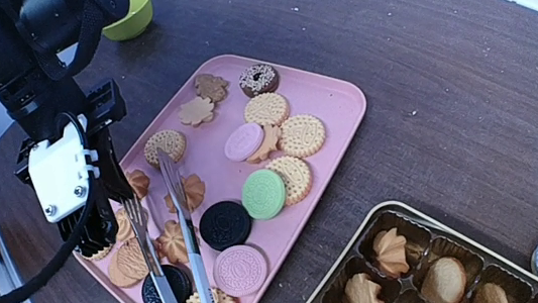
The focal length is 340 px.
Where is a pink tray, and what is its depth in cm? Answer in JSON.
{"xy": [327, 98], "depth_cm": 36.0}
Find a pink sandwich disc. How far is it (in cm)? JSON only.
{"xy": [246, 138], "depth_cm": 33.9}
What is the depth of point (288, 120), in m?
0.345
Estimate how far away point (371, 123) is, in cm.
33.0
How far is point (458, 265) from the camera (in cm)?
19.3
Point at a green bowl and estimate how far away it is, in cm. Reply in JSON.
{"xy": [132, 25], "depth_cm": 53.2}
